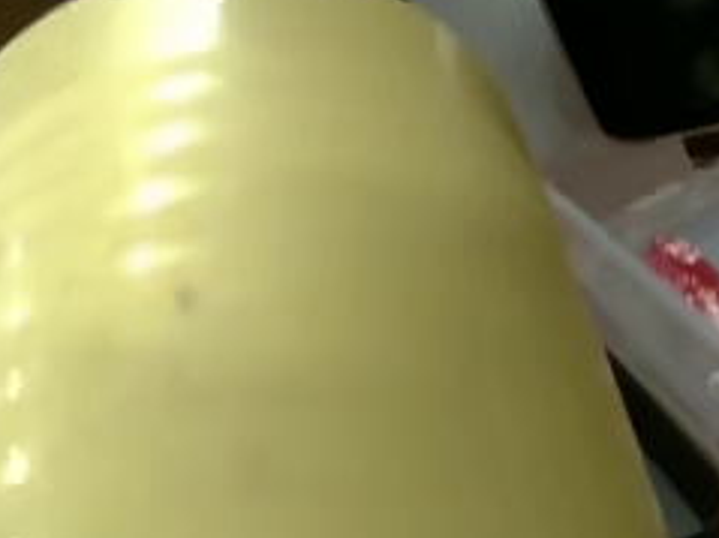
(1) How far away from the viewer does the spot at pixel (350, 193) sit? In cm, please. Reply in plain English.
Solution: The camera is separated from the spot at pixel (350, 193) by 7.8 cm.
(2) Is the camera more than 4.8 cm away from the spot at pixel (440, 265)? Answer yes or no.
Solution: yes
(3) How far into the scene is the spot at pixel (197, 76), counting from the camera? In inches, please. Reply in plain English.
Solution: The spot at pixel (197, 76) appears at a camera distance of 3.3 in.
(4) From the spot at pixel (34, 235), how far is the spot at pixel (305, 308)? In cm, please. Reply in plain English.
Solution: The vector from the spot at pixel (34, 235) to the spot at pixel (305, 308) has a length of 2.4 cm.
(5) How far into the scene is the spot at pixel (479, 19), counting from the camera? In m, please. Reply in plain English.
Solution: The spot at pixel (479, 19) appears at a camera distance of 0.163 m.
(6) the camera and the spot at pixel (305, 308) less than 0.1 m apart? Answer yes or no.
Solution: yes
